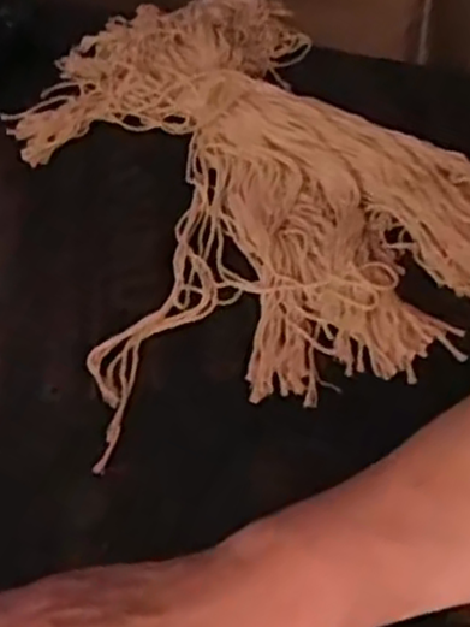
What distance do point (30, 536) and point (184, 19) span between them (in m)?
0.398

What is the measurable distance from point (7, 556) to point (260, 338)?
0.508 feet

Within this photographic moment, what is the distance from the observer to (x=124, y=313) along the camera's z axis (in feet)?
1.515

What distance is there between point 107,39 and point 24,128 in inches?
4.46

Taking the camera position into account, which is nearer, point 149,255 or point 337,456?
point 337,456

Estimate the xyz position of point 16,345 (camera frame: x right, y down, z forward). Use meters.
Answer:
(-0.114, 0.016, 0.458)

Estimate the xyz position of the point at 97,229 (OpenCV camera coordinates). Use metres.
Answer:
(-0.082, -0.051, 0.520)

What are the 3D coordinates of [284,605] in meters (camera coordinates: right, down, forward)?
(0.017, 0.097, 0.300)

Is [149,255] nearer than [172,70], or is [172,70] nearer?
[149,255]

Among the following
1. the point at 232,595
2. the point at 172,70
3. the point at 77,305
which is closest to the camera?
the point at 232,595

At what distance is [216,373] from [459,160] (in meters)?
0.194

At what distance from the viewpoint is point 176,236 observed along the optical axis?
0.507 metres

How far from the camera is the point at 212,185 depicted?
0.530 meters

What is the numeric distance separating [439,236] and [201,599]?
10.11 inches

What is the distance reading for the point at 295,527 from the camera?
1.050ft

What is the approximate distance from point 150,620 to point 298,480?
115mm

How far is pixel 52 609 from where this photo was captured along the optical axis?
30.2 cm

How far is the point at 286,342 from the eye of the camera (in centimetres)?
43.9

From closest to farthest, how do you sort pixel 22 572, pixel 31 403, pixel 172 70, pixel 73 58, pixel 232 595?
1. pixel 232 595
2. pixel 22 572
3. pixel 31 403
4. pixel 172 70
5. pixel 73 58

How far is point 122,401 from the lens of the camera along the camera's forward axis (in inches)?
16.84

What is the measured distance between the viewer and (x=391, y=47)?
1.762 meters

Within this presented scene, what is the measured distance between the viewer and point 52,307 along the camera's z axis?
1.560ft

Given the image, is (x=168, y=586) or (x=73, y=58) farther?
(x=73, y=58)
